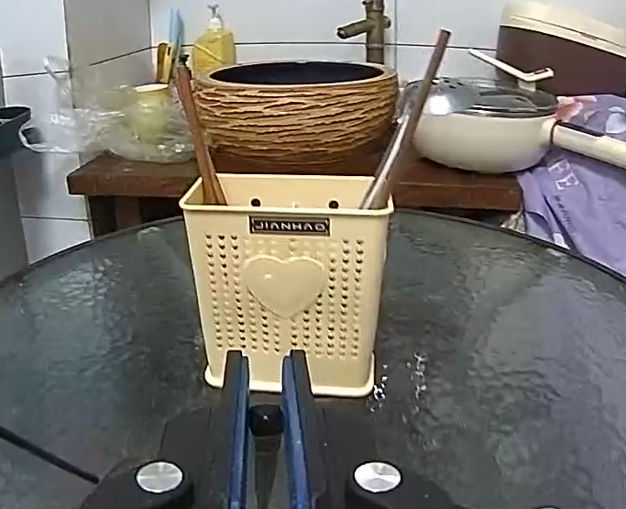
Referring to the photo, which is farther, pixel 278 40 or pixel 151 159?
pixel 278 40

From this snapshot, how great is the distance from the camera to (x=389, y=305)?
56.7 cm

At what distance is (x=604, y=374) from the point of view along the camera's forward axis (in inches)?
17.66

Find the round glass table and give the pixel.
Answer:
(538, 362)

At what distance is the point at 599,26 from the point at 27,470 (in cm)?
121.6

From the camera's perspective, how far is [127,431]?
0.395 m

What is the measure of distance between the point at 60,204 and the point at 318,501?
3.656 ft

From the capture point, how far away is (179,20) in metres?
1.243

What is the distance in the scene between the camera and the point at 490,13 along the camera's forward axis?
1195mm

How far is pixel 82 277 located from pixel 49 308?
0.072 meters

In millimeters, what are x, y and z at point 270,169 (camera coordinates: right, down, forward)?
(-72, -147, 964)

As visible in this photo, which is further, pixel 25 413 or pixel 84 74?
pixel 84 74

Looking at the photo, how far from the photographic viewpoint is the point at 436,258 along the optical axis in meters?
0.662

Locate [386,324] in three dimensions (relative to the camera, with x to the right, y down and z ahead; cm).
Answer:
(7.1, 6.7, 53.6)

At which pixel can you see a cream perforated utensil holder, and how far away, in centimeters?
[288,278], 39.4 centimeters

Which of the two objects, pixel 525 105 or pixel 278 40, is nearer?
pixel 525 105

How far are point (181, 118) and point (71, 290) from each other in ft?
1.808

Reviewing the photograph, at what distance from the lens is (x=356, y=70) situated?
1.156m

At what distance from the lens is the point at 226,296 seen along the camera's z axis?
1.340 ft
